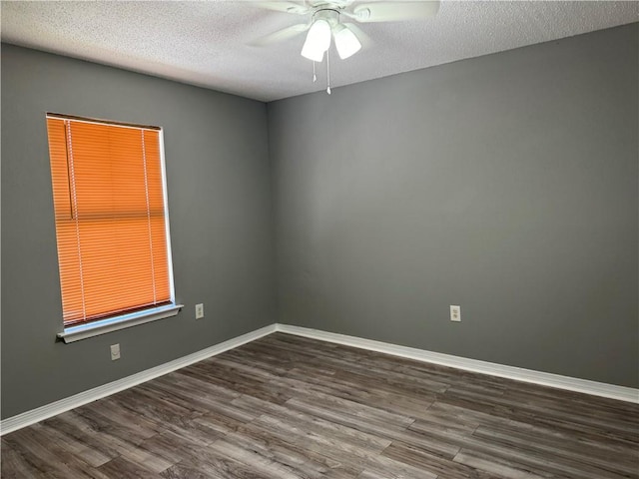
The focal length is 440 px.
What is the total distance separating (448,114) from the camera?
3.31 meters

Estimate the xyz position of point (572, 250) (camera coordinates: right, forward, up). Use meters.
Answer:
(1.66, 2.89, -0.08)

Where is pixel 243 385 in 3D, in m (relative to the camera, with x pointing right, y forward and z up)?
(-0.56, 3.23, -1.07)

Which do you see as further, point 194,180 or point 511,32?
point 194,180

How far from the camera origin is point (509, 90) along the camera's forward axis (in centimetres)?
305

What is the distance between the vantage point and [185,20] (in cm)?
233

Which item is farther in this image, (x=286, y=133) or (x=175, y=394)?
(x=286, y=133)

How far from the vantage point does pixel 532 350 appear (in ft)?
10.1

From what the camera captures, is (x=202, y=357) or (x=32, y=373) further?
(x=202, y=357)

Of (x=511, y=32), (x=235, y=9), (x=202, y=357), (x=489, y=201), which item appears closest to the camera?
(x=235, y=9)

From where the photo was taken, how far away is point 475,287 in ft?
10.8

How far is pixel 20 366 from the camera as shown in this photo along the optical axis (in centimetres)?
269

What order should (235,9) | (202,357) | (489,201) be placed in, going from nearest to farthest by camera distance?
(235,9), (489,201), (202,357)

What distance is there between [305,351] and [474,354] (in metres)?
1.42

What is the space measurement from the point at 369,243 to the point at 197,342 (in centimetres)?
171

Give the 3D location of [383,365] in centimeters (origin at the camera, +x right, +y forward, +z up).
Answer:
(51, 349, -100)

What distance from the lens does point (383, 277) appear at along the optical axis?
3756mm

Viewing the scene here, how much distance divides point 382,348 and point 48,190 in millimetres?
2789

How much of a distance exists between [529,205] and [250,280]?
252cm

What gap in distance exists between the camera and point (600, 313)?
2.83m

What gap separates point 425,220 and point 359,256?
70 cm

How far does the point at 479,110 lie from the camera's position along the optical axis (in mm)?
3178

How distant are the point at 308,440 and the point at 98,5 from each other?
2.50 metres
